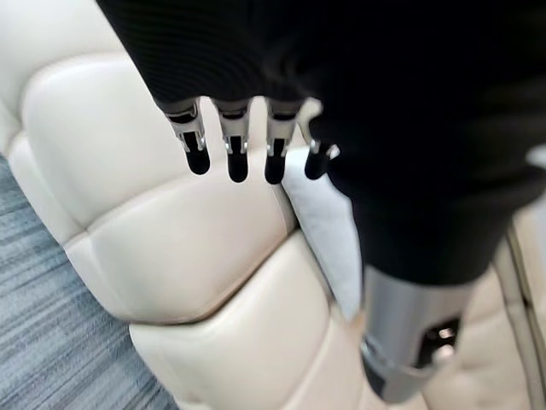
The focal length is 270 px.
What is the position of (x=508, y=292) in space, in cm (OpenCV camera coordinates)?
(70.3, 21.7, 81.5)

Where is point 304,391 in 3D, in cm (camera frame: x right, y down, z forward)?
(4.4, 28.4, 44.8)

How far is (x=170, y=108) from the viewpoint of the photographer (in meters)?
0.105

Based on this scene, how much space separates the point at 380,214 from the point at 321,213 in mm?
525

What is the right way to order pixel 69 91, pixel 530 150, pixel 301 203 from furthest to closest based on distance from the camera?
pixel 301 203, pixel 69 91, pixel 530 150

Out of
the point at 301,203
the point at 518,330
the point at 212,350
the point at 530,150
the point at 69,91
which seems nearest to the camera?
the point at 530,150

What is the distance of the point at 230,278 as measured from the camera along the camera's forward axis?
388mm

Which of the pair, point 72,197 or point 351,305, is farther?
point 351,305

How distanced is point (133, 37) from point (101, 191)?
0.315 meters

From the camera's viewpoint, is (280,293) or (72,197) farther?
(280,293)

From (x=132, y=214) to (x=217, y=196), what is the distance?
0.112 metres

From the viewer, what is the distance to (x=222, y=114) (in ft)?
0.442

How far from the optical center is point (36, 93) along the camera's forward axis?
305 millimetres

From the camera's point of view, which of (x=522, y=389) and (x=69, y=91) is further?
(x=522, y=389)

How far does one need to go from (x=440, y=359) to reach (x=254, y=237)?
14.77 inches

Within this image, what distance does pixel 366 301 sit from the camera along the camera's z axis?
0.228 feet

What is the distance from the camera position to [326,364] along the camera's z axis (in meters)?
0.494

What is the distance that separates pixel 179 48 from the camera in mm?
65

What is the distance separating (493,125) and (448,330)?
0.044m

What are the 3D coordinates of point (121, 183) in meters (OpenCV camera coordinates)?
(-0.188, -0.046, 0.321)

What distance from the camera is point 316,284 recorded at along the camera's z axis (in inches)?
20.61

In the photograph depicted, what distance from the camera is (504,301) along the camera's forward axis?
81.9 cm

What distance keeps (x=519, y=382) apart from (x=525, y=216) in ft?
1.936
